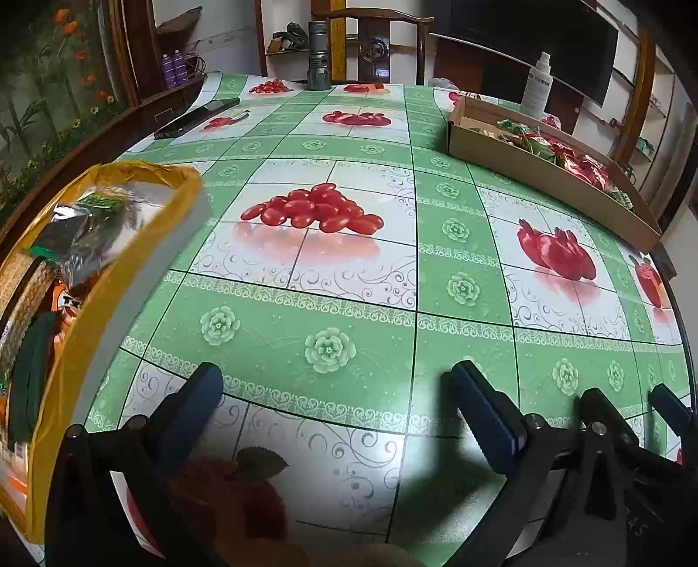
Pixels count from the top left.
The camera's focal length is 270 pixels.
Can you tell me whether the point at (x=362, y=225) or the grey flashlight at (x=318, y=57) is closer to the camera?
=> The point at (x=362, y=225).
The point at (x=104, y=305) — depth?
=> 10 centimeters.
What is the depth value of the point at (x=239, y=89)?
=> 43 centimeters.
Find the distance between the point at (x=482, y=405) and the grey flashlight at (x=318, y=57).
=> 56 centimeters.
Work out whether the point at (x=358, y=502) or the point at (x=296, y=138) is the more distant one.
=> The point at (x=296, y=138).
